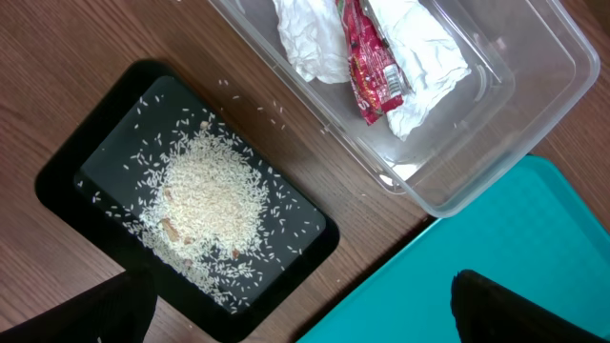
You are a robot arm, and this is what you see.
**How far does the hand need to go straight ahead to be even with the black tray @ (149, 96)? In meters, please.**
That'd be 0.26 meters.

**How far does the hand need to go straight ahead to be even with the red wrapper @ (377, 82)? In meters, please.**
That'd be 0.26 meters.

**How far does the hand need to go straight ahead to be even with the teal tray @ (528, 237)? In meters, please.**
That'd be 0.24 meters.

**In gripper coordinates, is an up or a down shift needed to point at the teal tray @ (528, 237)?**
Go down.

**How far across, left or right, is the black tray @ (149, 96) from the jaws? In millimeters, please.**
It's 168 millimeters to the left.

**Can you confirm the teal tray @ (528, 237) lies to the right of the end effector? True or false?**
true

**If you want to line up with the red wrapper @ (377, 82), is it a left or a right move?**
right

